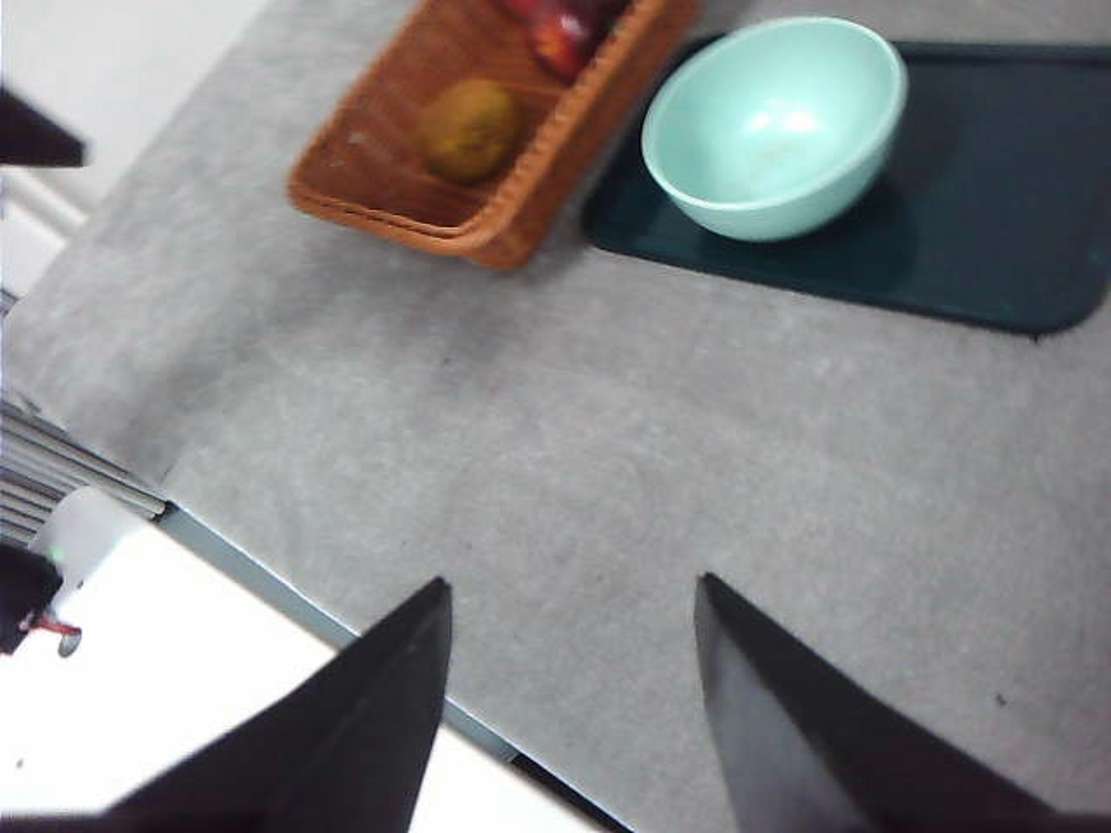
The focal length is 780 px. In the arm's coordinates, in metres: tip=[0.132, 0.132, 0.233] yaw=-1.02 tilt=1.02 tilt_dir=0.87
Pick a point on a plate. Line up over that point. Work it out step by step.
Plate: at (1007, 228)
Spot straight below the gripper: (830, 785)
Gap right in the image ≈ 0.118 m
Gap up in the image ≈ 0.222 m
Image right, in the arm's axes = (cos(yaw), sin(yaw)) = (cos(-1.02), sin(-1.02)) = (0.523, -0.852)
Image up, in the arm's axes = (-sin(yaw), cos(yaw)) = (0.852, 0.523)
Move = gap right × image right + gap up × image up = 0.118 × (0.523, -0.852) + 0.222 × (0.852, 0.523) = (0.251, 0.016) m
Goal = tip + move = (0.132, 0.132) + (0.251, 0.016) = (0.383, 0.148) m
Length of the move = √(0.251² + 0.016²) = 0.252 m
Lined up before moving (within 0.02 m)? 0.252 ≥ 0.02, so no
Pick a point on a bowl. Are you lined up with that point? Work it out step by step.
Bowl: at (776, 122)
Spot straight below the gripper: (830, 785)
Gap right in the image ≈ 0.031 m (measured parallel to the ground, though from here the point appears left of the landing spot)
Gap up in the image ≈ 0.322 m
Image right, in the arm's axes = (cos(yaw), sin(yaw)) = (cos(-1.02), sin(-1.02)) = (0.523, -0.852)
Image up, in the arm's axes = (-sin(yaw), cos(yaw)) = (0.852, 0.523)
Move = gap right × image right + gap up × image up = 0.031 × (0.523, -0.852) + 0.322 × (0.852, 0.523) = (0.291, 0.142) m
Goal = tip + move = (0.132, 0.132) + (0.291, 0.142) = (0.423, 0.274) m
Length of the move = √(0.291² + 0.142²) = 0.324 m
Lined up (within 0.02 m)? 0.324 ≥ 0.02, so no
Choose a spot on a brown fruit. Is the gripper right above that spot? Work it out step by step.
Brown fruit: at (471, 127)
Spot straight below the gripper: (830, 785)
Gap right in the image ≈ -0.139 m
Gap up in the image ≈ 0.366 m
Image right, in the arm's axes = (cos(yaw), sin(yaw)) = (cos(-1.02), sin(-1.02)) = (0.523, -0.852)
Image up, in the arm's axes = (-sin(yaw), cos(yaw)) = (0.852, 0.523)
Move = gap right × image right + gap up × image up = -0.139 × (0.523, -0.852) + 0.366 × (0.852, 0.523) = (0.239, 0.310) m
Goal = tip + move = (0.132, 0.132) + (0.239, 0.310) = (0.371, 0.442) m
Length of the move = √(0.239² + 0.310²) = 0.391 m
Lined up (within 0.02 m)? 0.391 ≥ 0.02, so no
